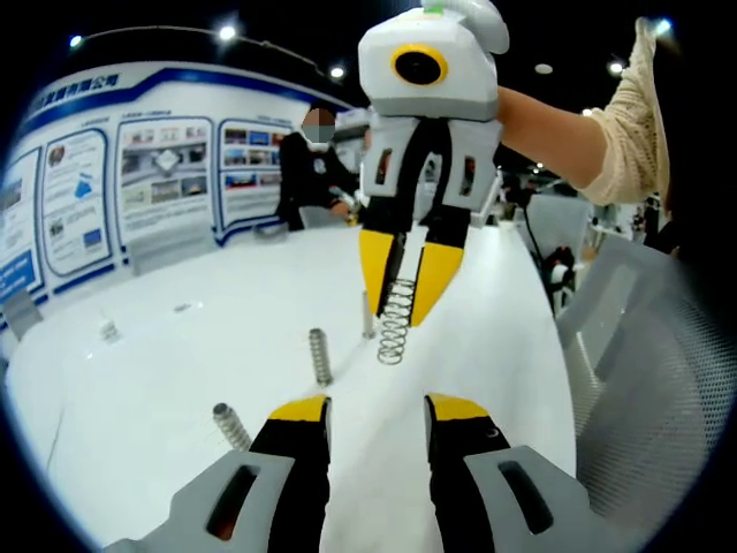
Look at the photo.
(1) distance from camera to the spring-covered pin at 320,354?
Solution: 20.4 cm
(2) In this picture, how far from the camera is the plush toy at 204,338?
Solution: I don't see a plush toy.
(3) the depth at pixel 344,150?
Solution: 266.1 cm
